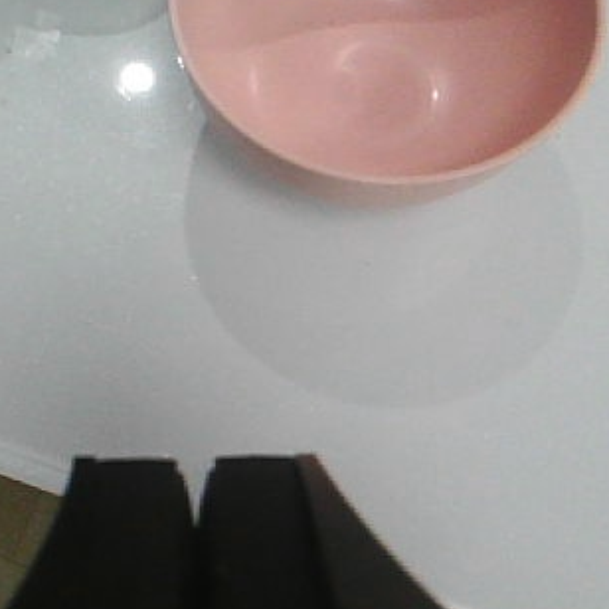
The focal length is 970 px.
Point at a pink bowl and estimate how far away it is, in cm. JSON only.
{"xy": [388, 12], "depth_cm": 35.4}
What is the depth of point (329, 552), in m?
0.10
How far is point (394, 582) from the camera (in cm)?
9.5
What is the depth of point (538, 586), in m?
0.29
